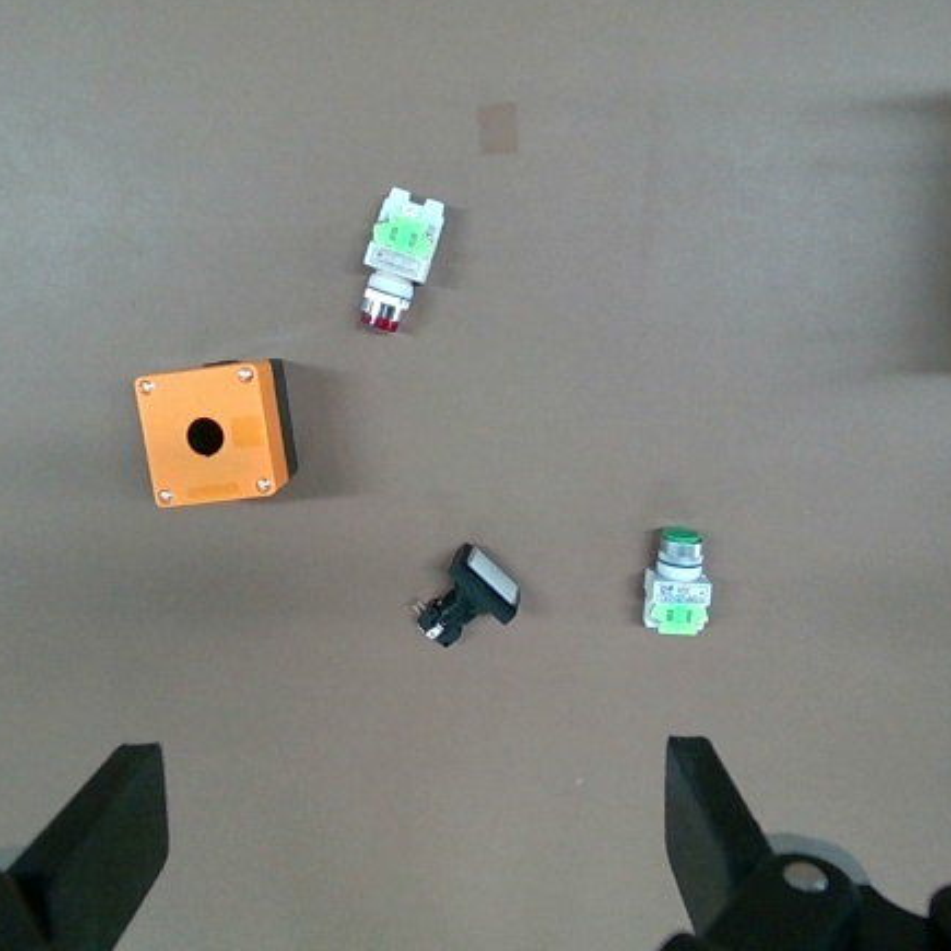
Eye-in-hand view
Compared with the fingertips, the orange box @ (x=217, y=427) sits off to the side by 14.1 centimeters left.
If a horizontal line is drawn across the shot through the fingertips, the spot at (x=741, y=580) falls above it.
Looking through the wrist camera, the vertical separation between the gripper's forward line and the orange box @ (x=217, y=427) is 3.8 centimeters up.
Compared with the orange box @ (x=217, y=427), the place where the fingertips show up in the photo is lower.
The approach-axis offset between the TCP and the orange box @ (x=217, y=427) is 33.7 centimeters.
